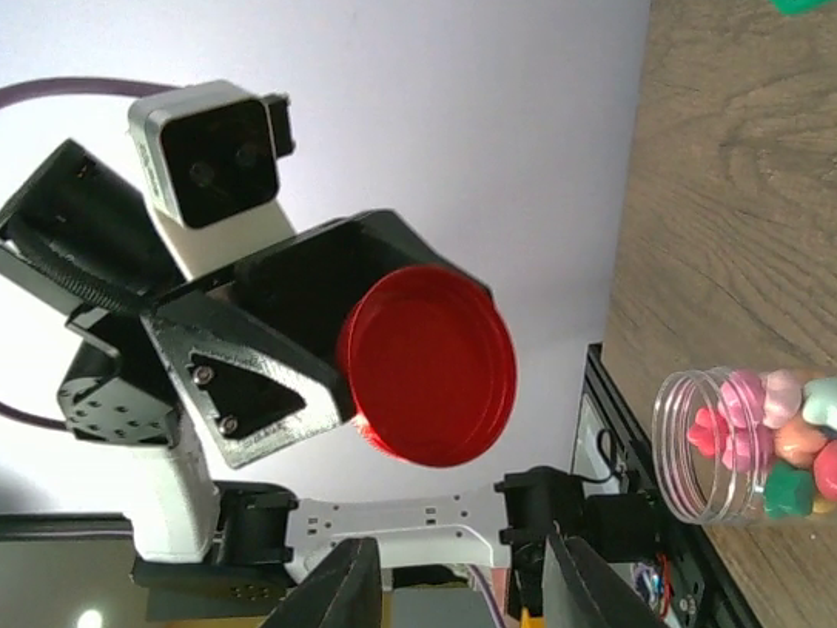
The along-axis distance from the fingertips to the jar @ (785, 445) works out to 0.12 m.
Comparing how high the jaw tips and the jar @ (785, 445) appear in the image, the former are lower.
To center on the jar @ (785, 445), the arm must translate right.
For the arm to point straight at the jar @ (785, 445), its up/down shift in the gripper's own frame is 0.06 m down.
